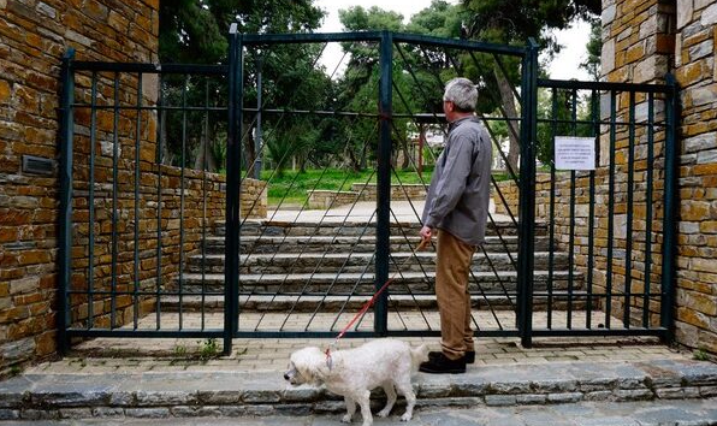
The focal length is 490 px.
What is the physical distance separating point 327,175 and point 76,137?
56.0 ft

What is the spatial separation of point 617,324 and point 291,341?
3066 millimetres

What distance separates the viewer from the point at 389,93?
370cm

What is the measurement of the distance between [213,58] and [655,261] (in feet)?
34.6

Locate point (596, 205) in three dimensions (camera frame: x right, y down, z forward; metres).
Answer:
(2.56, -0.08, 5.26)

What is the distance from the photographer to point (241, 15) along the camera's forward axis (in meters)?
14.7

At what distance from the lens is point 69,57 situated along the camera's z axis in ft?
11.9

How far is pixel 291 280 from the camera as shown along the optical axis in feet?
17.2

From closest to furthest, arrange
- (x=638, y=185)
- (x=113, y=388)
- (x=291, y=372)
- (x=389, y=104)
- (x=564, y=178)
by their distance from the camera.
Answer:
(x=291, y=372) < (x=113, y=388) < (x=389, y=104) < (x=638, y=185) < (x=564, y=178)

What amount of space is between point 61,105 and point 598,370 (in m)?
4.34

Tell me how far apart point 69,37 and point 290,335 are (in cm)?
284

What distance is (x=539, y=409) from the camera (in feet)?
10.2

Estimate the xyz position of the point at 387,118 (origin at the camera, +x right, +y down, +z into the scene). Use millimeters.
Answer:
(222, -713, 3676)

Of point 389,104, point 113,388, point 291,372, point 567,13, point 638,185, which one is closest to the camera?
point 291,372

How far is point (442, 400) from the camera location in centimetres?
308

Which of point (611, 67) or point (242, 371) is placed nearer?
point (242, 371)

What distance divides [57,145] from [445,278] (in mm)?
3020

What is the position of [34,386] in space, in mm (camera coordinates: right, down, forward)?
(-2028, 1088, 3018)

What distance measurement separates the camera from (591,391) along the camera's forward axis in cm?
324

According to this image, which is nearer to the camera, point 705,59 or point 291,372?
point 291,372

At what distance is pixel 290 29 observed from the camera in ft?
51.0

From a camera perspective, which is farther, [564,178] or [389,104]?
[564,178]

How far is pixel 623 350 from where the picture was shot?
3945 mm
